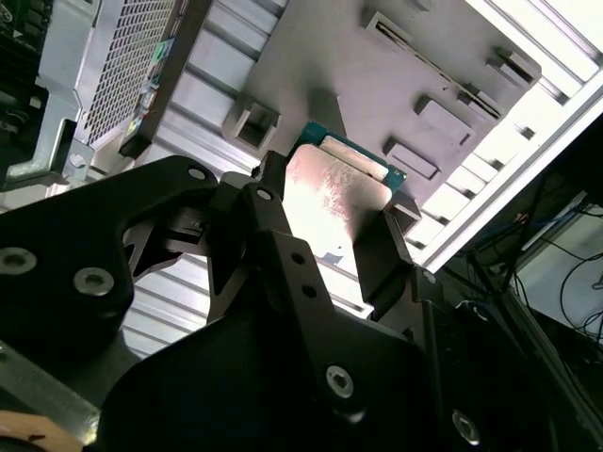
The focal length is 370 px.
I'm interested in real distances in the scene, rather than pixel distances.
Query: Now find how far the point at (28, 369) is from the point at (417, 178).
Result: 36.6 centimeters
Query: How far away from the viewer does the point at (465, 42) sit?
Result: 31.2 centimeters
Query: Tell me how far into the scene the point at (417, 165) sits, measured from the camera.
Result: 36.3 centimeters
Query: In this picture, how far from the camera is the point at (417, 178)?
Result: 37.9 centimeters
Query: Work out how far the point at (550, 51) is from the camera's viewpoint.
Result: 31.9 centimeters
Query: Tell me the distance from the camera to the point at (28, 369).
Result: 5.8 centimeters
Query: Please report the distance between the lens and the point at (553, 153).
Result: 37.1 centimeters
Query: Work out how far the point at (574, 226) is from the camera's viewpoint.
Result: 123.6 centimeters
